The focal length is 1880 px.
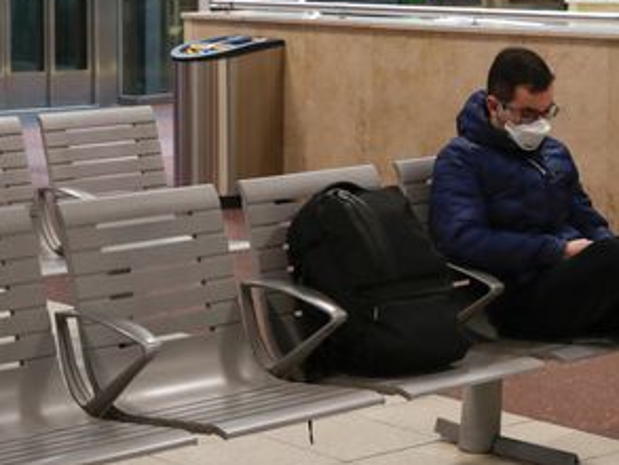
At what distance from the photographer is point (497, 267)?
5.85 metres

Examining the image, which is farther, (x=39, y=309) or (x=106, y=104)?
(x=106, y=104)

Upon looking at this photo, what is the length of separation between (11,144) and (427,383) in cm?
285

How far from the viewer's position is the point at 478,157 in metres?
5.97

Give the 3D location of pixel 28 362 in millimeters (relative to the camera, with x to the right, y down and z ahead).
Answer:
(-741, 345, 4962)

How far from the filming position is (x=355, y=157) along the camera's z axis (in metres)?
11.1

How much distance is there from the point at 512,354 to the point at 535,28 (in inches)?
186

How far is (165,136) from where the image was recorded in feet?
51.0

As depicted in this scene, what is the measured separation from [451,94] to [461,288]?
4757 millimetres

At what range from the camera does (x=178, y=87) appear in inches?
450

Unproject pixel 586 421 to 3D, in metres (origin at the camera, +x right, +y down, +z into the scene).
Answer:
(0.95, 0.65, 6.71)

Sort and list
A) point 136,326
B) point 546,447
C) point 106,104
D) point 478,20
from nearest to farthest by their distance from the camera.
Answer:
1. point 136,326
2. point 546,447
3. point 478,20
4. point 106,104

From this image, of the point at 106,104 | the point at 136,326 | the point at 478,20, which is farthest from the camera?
the point at 106,104

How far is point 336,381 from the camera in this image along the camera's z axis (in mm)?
5420

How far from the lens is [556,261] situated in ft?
19.3

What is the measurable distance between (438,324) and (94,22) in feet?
44.6

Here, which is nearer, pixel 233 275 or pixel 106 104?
pixel 233 275

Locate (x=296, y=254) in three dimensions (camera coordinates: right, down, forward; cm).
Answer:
(-4, 6, 551)

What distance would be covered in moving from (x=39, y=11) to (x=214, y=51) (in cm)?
744

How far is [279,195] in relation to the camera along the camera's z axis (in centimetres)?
558

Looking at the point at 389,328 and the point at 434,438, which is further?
the point at 434,438

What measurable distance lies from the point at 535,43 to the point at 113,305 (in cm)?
546

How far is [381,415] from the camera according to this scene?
678cm
